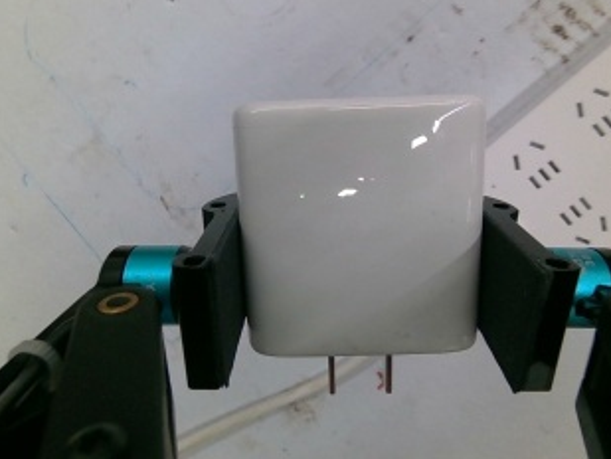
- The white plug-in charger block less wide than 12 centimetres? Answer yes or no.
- yes
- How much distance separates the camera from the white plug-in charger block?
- 8.5 centimetres
